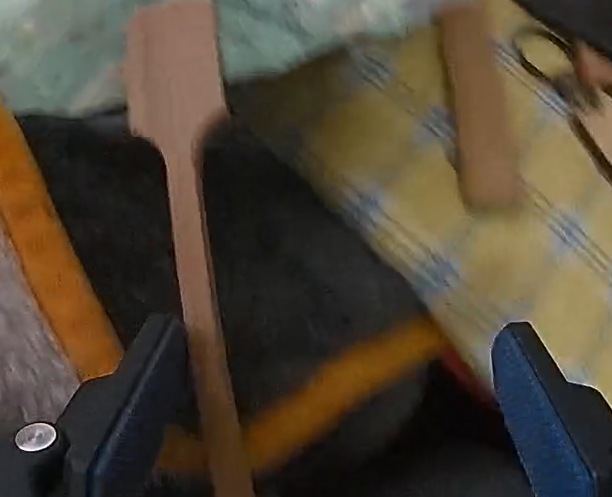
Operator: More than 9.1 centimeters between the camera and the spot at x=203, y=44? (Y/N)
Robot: Y
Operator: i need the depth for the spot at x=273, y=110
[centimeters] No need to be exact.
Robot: 18 centimeters or so.
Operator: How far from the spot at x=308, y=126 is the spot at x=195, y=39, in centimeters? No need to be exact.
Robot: Somewhere around 5 centimeters.
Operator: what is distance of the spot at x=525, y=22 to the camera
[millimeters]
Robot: It's about 215 millimeters away.
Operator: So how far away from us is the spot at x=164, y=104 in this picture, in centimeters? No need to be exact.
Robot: Around 14 centimeters.
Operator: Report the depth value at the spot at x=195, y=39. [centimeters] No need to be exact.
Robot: 14 centimeters, roughly.
